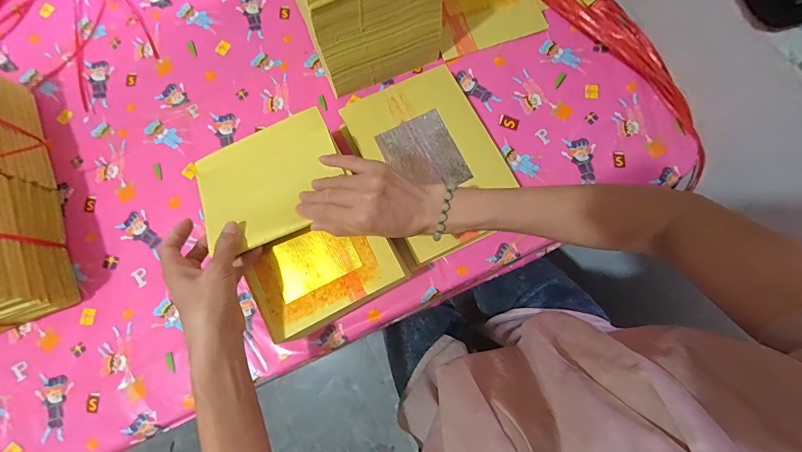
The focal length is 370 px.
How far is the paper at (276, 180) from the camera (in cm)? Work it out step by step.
Edge pixels: (203, 215), (338, 152)
Physical size: about 16.5 cm
Apparent size = sqrt((338 - 203)^2 + (215 - 152)^2) = 149 px
Distance = focal length * physical size / apparent size = 370 * 16.5 / 149 = 41.0 cm
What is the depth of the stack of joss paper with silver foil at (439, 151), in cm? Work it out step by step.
Edge pixels: (395, 83), (477, 239)
Physical size: about 23.7 cm
Apparent size = sqrt((477 - 395)^2 + (239 - 83)^2) = 176 px
Distance = focal length * physical size / apparent size = 370 * 23.7 / 176 = 49.8 cm
